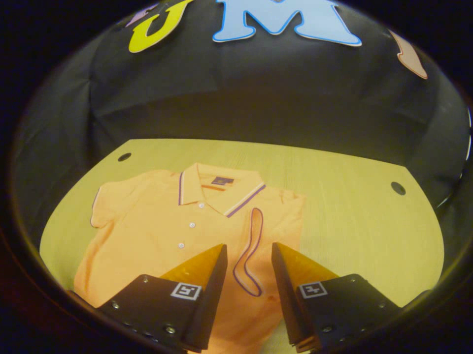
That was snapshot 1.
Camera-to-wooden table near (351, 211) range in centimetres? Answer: Approximately 22.1 cm.
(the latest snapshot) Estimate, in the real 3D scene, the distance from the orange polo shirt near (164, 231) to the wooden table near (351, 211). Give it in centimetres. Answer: Around 32.3 cm.
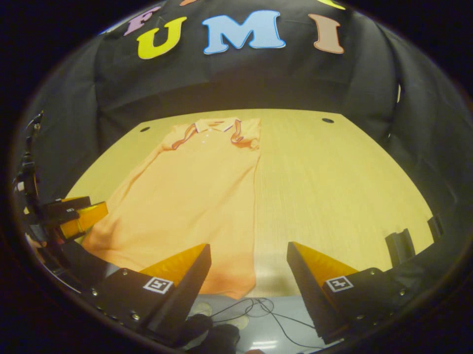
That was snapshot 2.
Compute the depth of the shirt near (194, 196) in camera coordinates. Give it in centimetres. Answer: Approximately 29.5 cm.
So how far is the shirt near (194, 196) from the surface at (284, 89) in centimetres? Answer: It's about 63.8 cm.
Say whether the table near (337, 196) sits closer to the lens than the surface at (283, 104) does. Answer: yes
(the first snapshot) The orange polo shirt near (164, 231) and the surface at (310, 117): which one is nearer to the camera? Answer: The orange polo shirt near (164, 231) is nearer.
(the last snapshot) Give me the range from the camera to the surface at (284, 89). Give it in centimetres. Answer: Looks like 58.4 cm.
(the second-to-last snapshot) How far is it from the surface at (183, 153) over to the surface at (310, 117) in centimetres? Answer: I get 35.1 cm.
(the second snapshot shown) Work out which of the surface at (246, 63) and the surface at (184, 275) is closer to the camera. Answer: The surface at (184, 275) is nearer.
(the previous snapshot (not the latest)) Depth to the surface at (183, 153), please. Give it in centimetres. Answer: I'd say 41.4 cm.
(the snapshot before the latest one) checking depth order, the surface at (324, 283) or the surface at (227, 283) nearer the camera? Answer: Should be the surface at (324, 283).
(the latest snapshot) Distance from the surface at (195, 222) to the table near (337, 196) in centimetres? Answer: Roughly 26.6 cm in a straight line.
